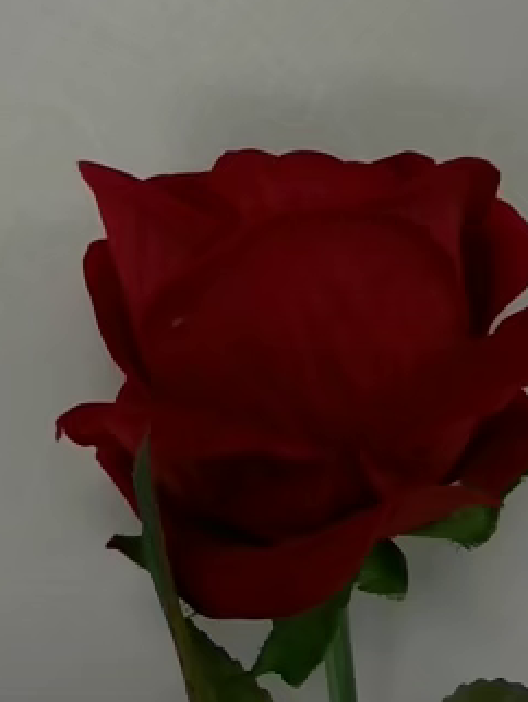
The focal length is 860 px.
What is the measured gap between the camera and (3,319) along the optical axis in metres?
0.178

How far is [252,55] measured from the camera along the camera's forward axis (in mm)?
182

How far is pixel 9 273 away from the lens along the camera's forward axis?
17.8 cm

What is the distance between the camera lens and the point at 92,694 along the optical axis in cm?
18.2

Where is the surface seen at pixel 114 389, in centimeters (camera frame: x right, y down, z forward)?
(-3.1, 0.8, 18.1)

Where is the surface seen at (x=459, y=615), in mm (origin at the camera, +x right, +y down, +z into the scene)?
(41, 55, 189)

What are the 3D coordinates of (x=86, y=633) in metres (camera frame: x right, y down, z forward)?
(-0.036, 0.056, 0.182)

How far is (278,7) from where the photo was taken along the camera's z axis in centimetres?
18.2

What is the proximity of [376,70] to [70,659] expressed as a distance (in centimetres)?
14.0

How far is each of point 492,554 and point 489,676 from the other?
25 millimetres

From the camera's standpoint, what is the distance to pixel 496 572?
0.623 feet

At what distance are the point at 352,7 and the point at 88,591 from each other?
0.137 metres

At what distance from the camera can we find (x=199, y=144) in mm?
181

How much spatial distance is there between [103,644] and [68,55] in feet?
0.404

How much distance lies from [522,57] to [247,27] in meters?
0.063

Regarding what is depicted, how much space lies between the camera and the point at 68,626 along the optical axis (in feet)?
0.596

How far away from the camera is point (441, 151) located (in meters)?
0.186
